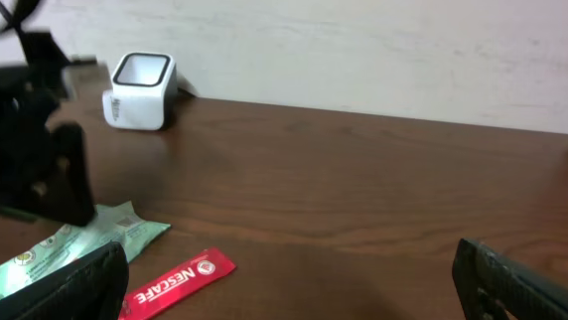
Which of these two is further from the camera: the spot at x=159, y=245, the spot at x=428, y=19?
Of the two, the spot at x=159, y=245 and the spot at x=428, y=19, the farther is the spot at x=428, y=19.

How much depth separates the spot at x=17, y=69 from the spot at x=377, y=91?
Depth-wise, the spot at x=377, y=91 exceeds the spot at x=17, y=69 by 35.6 centimeters.

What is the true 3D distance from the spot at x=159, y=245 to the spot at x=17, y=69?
The real-world distance between the spot at x=159, y=245 and the spot at x=17, y=69 is approximately 18.1 centimeters.

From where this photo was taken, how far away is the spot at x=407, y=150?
The estimated depth of the spot at x=407, y=150 from the camera is 50.6 centimeters.

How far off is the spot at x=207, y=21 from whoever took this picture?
The camera's distance to the spot at x=207, y=21 comes out to 53.0 centimeters.

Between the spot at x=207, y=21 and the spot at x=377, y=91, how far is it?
The Euclidean distance from the spot at x=377, y=91 to the spot at x=207, y=21 measures 31.8 centimeters.

